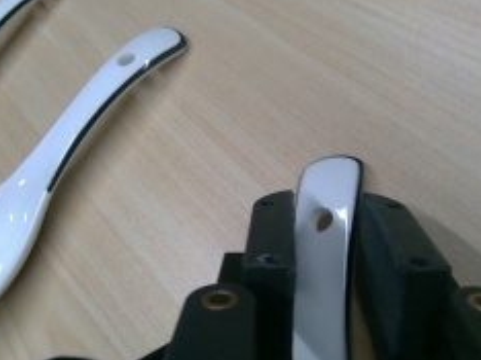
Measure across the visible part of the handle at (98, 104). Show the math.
True size ~ 6.9 cm
Endpoints: (28, 180), (168, 29)
Size in the image = sqrt((168 - 28)**2 + (180 - 29)**2) = 206 px
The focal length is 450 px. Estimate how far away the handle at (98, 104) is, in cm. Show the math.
Depth = focal length * true size / size in the image = 450 * 6.9 / 206 = 15.1 cm
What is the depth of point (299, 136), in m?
0.129
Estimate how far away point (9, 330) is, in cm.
14.5
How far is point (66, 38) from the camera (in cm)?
18.1
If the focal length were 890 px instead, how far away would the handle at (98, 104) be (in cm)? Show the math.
Depth = focal length * true size / size in the image = 890 * 6.9 / 206 = 29.8 cm
